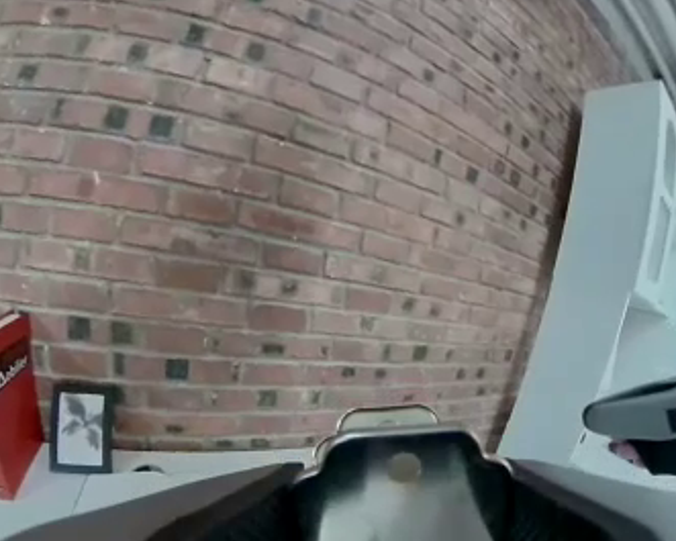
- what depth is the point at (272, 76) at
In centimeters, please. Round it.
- 54 cm
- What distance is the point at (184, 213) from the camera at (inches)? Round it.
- 20 in
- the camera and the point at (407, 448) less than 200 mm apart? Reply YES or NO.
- YES
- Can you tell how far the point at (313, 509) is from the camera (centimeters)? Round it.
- 8 cm
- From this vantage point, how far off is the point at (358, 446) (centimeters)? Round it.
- 9 cm
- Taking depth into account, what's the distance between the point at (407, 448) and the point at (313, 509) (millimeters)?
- 36 mm
